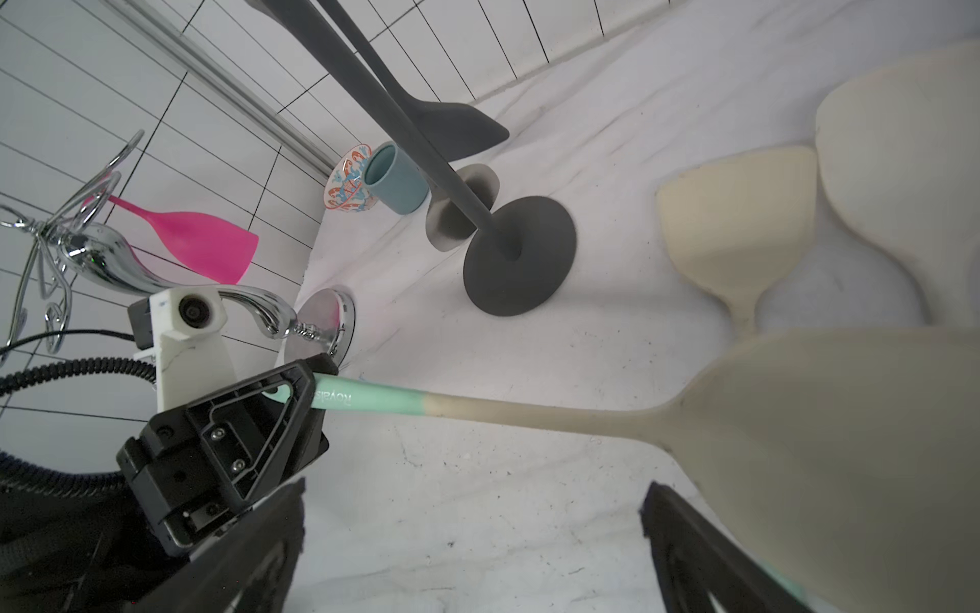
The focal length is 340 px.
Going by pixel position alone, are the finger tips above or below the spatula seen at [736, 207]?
Below.
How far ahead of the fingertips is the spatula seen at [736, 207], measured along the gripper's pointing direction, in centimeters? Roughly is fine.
19 centimeters.
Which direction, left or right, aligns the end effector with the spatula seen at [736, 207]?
Right.
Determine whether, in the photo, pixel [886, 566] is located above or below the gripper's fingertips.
Below.
